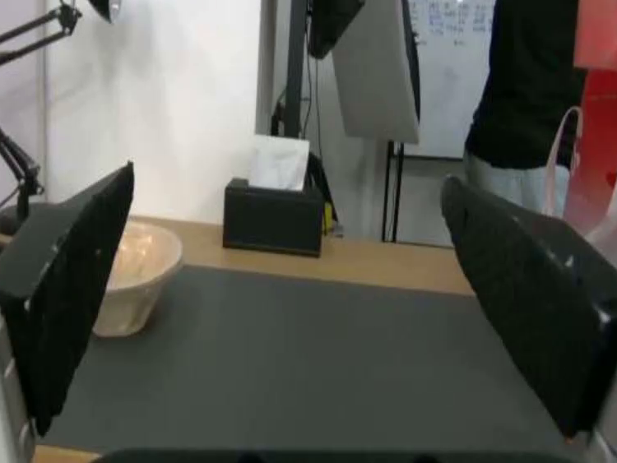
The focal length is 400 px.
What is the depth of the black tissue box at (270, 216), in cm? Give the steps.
Physical size ~ 19.5 cm
Endpoints: (223, 212), (322, 222)
Size in the image = sqrt((322 - 223)**2 + (222 - 212)**2) = 100 px
Distance from the camera = focal length * physical size / size in the image = 400 * 19.5 / 100 = 78.0 cm
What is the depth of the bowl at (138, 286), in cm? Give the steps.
Physical size ~ 16.0 cm
Endpoints: (122, 335), (159, 227)
Size in the image = sqrt((159 - 122)**2 + (335 - 227)**2) = 114 px
Distance from the camera = focal length * physical size / size in the image = 400 * 16.0 / 114 = 56.1 cm
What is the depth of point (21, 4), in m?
0.938
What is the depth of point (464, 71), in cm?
262.2
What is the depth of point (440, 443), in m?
0.355
